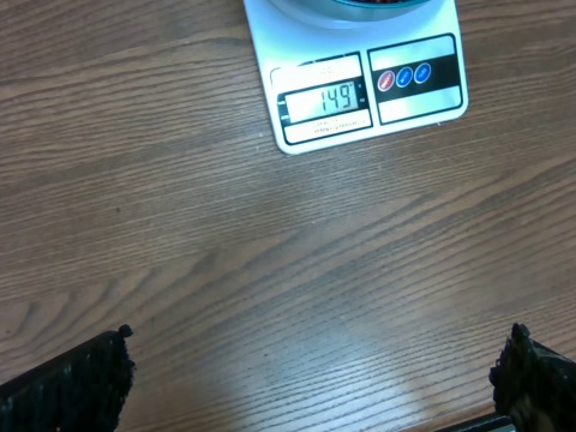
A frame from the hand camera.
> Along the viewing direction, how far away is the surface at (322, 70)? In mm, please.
285 mm.
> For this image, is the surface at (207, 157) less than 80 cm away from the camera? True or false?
True.
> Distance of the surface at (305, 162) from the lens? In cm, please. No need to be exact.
31 cm.
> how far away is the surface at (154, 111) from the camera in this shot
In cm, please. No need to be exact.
31 cm.
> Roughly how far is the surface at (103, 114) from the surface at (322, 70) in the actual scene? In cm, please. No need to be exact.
17 cm.
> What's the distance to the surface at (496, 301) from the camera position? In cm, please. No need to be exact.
32 cm.
